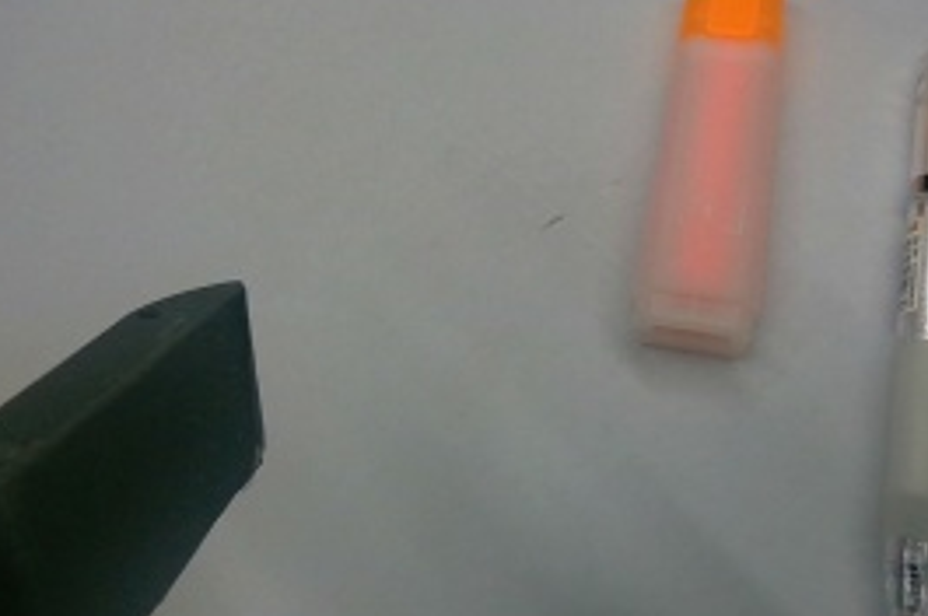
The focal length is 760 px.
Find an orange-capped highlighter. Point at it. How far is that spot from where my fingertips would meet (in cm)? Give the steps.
Where the fingertips would meet: at (615, 305), depth ≈ 11.2 cm
Orange-capped highlighter: at (698, 292), depth ≈ 15.1 cm
Forward = object depth - fingertip depth = 15.1 - 11.2 = 3.9 cm
Right of the fingertips ≈ 2.0 cm
Down from the fingertips ≈ 0.0 cm
Straight-line distance = √(forward² + right² + down²) = √(3.9² + 2.0² + 0.0²) = 4.4 cm
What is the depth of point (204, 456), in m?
0.08
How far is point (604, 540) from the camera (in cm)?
13.9
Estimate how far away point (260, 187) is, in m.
0.19
